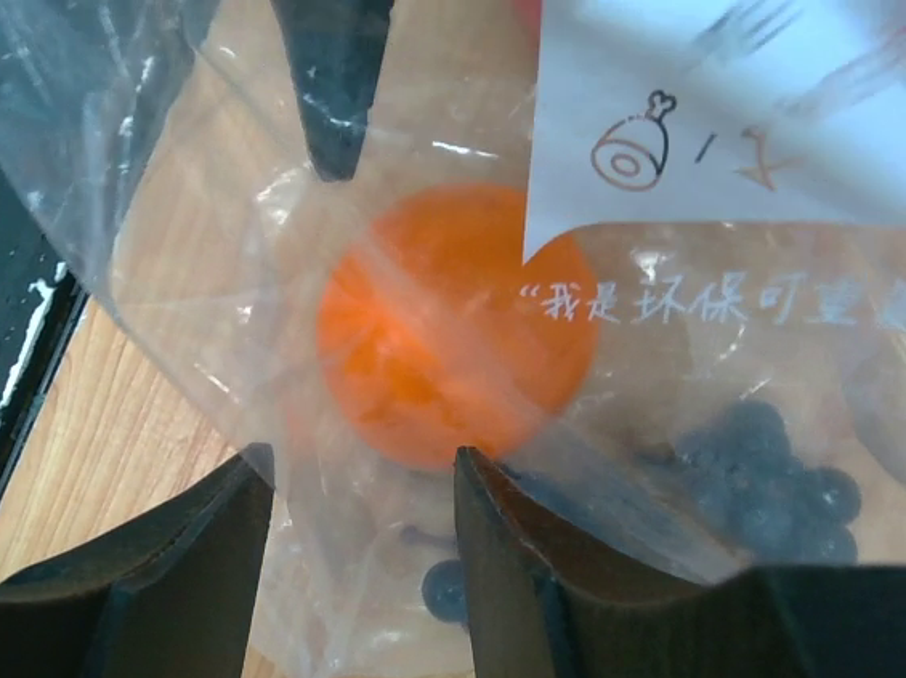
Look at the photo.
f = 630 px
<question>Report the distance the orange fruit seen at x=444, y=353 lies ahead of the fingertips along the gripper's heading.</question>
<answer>4.9 cm</answer>
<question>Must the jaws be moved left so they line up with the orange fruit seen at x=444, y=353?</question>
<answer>No</answer>
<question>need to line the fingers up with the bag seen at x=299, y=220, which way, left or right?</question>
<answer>Left</answer>
